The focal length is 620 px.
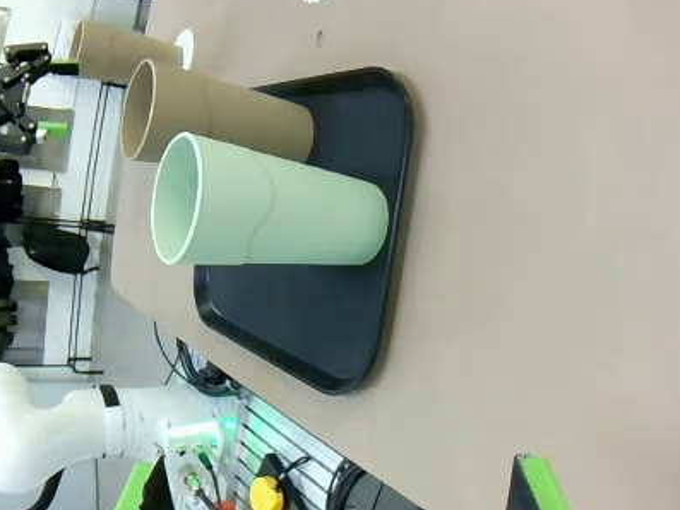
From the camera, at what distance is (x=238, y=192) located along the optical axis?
38.0 centimetres

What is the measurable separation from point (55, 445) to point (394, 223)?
0.662 meters

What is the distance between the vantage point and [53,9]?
12.276 feet

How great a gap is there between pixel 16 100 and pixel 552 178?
1.952ft

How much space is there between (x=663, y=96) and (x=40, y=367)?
14.736ft

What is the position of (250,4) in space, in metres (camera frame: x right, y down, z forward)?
(-0.104, -0.301, 0.697)

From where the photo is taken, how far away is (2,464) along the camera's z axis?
77.2 centimetres

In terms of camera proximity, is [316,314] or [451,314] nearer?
[451,314]

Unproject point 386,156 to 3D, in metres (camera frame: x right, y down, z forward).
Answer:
(0.036, -0.076, 0.477)

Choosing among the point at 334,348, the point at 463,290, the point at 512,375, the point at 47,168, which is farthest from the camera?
the point at 47,168

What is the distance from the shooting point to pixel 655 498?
0.914ft

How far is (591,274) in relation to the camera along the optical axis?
1.075ft

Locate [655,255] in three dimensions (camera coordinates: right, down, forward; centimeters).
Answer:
(16.5, -0.2, 29.7)

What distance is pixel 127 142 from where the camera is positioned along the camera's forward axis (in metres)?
0.519

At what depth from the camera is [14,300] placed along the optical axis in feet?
12.557

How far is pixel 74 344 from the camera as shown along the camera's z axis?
13.654ft

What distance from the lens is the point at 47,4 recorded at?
3706mm

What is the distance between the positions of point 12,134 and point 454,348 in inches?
22.31

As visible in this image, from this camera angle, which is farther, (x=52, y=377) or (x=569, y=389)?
(x=52, y=377)

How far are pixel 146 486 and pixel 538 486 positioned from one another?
3.21 inches

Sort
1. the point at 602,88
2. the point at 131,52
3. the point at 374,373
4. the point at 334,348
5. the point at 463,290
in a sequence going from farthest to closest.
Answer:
the point at 131,52 > the point at 334,348 > the point at 374,373 > the point at 463,290 > the point at 602,88

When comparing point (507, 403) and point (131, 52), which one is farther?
point (131, 52)

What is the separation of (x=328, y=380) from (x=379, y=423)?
0.203 feet
